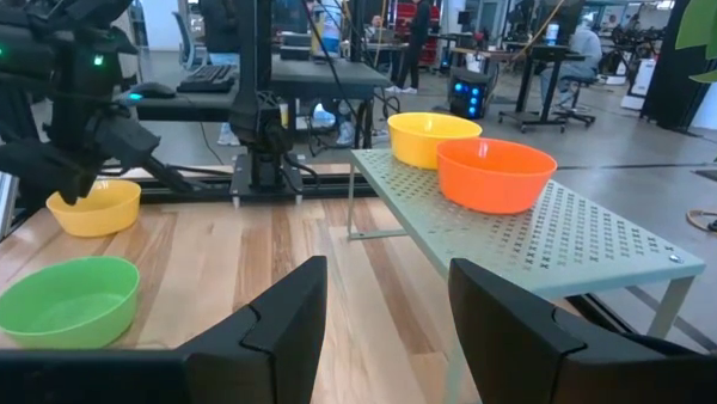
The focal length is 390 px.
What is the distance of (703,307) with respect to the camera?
1812 mm

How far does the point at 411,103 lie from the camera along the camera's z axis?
15.221ft

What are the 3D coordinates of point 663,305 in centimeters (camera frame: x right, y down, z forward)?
(27.3, 9.3, 34.6)

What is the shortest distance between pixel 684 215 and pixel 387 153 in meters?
3.129

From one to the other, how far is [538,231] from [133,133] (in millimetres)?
452

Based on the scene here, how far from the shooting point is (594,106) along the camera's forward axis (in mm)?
5441

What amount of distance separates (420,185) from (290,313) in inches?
14.54

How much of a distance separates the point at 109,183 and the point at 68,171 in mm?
217

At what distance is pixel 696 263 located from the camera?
0.309 metres

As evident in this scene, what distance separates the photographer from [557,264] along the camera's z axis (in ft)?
0.983

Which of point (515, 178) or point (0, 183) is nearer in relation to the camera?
point (515, 178)

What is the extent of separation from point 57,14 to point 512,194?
458mm

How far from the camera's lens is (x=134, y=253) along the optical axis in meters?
0.512

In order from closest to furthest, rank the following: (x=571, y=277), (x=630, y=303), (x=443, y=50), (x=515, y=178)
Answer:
(x=571, y=277)
(x=515, y=178)
(x=630, y=303)
(x=443, y=50)

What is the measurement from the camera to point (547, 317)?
70 millimetres

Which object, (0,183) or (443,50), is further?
(443,50)

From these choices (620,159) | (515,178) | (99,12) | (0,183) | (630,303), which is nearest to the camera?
(515,178)

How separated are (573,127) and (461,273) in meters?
5.538

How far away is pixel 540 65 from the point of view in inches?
172.17

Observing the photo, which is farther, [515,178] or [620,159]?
[620,159]

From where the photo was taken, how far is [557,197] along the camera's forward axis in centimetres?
41.6

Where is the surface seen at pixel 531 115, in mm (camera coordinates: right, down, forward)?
(2122, -1064, 4782)

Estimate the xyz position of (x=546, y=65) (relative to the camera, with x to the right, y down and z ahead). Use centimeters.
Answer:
(209.6, -152.4, 433.3)
